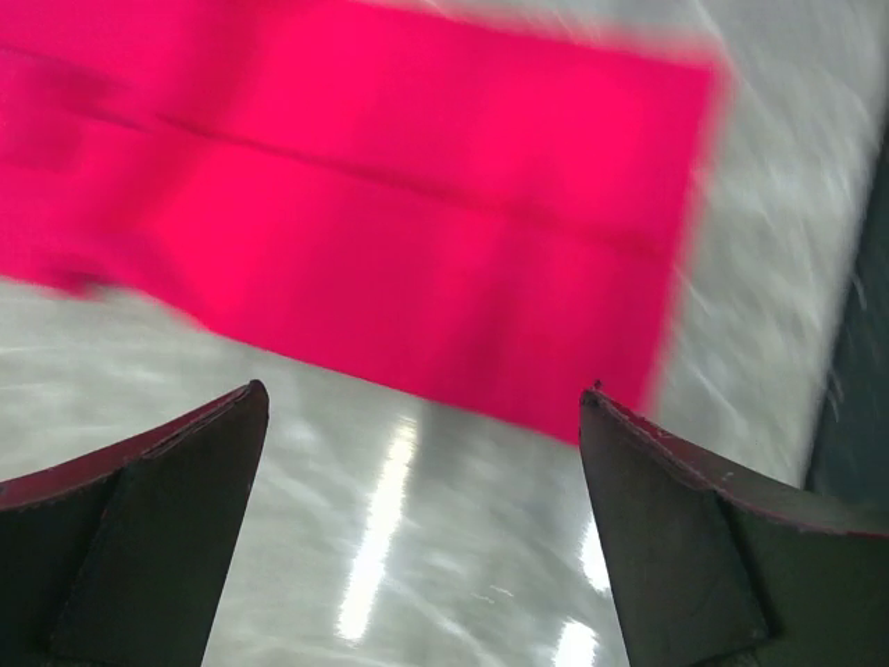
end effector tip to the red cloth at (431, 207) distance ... 0.196 meters
